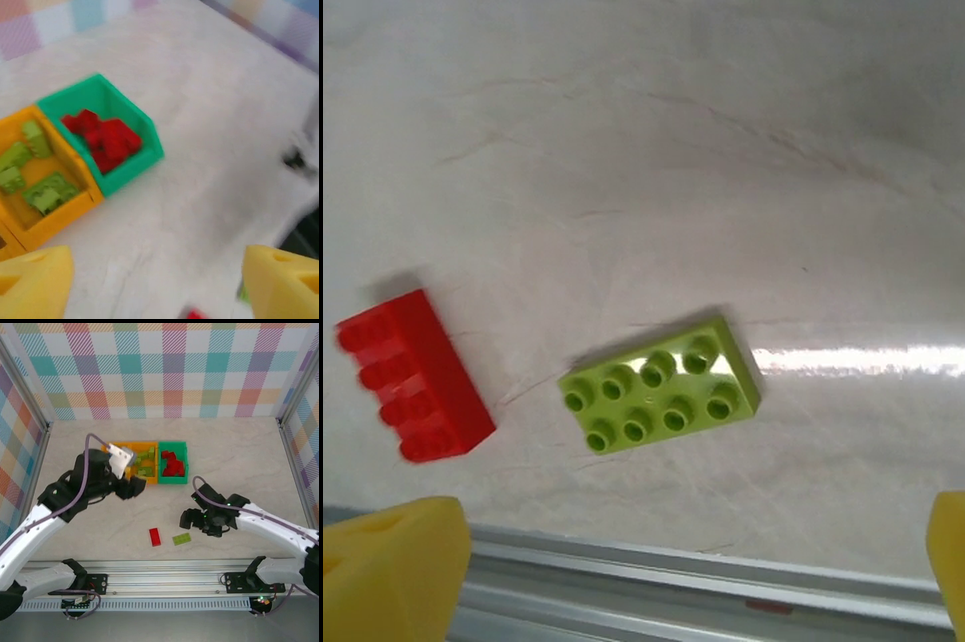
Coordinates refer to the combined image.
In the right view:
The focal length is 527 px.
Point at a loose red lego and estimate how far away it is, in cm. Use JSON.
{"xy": [412, 378], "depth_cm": 19.4}
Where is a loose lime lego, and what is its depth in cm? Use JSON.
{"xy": [660, 384], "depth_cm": 16.2}
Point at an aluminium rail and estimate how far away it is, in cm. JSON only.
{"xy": [667, 570], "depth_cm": 22.9}
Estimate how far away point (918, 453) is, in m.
0.16
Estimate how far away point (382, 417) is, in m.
0.20
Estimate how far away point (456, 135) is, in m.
0.17
